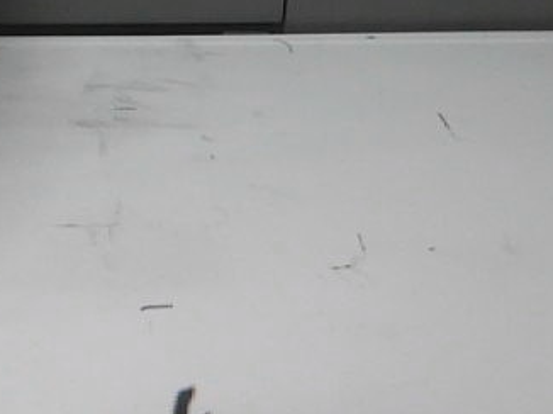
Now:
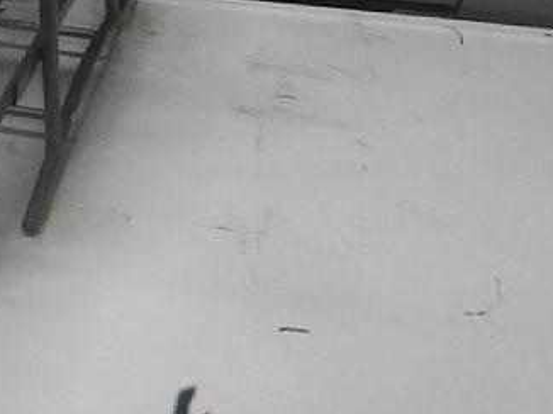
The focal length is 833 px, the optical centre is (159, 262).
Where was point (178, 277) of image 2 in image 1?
[25, 276]
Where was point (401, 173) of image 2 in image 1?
[250, 159]
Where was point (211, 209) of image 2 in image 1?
[56, 211]
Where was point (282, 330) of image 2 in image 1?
[144, 308]
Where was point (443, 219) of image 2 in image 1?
[298, 192]
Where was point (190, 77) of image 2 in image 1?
[24, 102]
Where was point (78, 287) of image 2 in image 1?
out of view
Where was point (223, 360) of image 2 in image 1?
[81, 346]
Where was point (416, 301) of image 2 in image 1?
[282, 264]
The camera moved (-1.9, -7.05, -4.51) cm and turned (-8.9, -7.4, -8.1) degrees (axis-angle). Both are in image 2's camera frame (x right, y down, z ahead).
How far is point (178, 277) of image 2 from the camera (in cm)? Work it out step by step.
Same point in image 1: (25, 276)
Lens distortion: small
With the camera's turn undone = (25, 276) rotated by (8.9, 7.4, 8.1) degrees = (141, 135)
Parallax in y = 135 - 277 = -142 px
Pixels from centre = 135 - 262 = -127 px
Depth = (focal length * move down - pixels from centre * move ahead) / parallax = (833 * (-7.05) - (-127) * (-4.51)) / (-142) = (-5872.65 - 572.77) / (-142) = -6445.42 / (-142) = 45.4 cm
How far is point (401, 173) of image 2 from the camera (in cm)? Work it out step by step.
Same point in image 1: (250, 159)
Lens distortion: small
With the camera's turn undone = (250, 159) rotated by (8.9, 7.4, 8.1) degrees = (390, 43)
Parallax in y = 43 - 173 = -130 px
Pixels from centre = 43 - 262 = -219 px
Depth = (focal length * move down - pixels from centre * move ahead) / parallax = (833 * (-7.05) - (-219) * (-4.51)) / (-130) = (-5872.65 - 987.69) / (-130) = -6860.34 / (-130) = 52.8 cm
